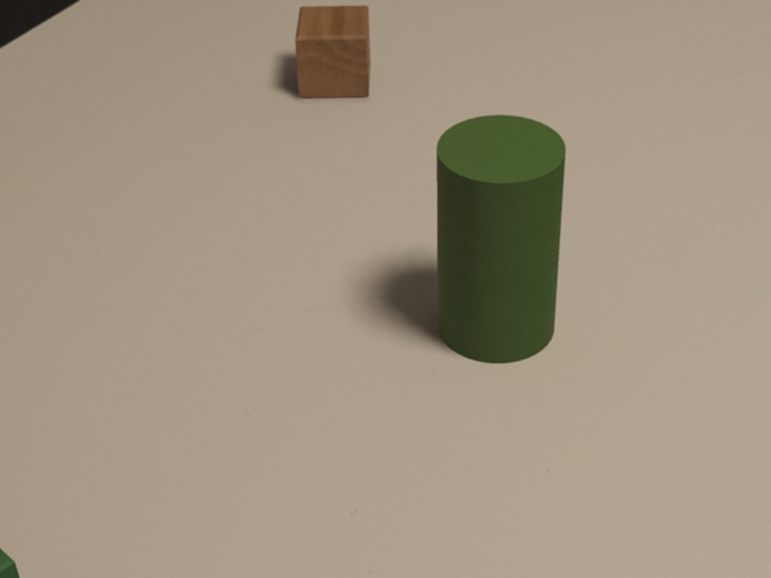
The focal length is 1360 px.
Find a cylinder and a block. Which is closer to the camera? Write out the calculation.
Cylinder: pixel (498, 236), depth ≈ 48.4 cm
Block: pixel (333, 51), depth ≈ 66.7 cm
Depths: 48.4 < 66.7
Closer: cylinder
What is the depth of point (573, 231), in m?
0.588
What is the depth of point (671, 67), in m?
0.701
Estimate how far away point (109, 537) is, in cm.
45.7
